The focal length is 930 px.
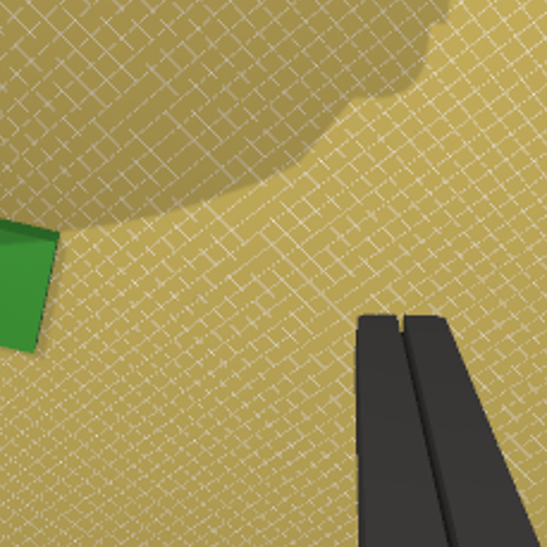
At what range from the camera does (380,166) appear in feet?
1.38

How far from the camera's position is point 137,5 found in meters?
0.38

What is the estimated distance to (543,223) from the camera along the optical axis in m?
0.44

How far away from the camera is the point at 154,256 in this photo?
0.44m

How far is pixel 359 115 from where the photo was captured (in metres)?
0.41

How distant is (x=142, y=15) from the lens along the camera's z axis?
15.03 inches

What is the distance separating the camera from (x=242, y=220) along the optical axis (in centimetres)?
43.4
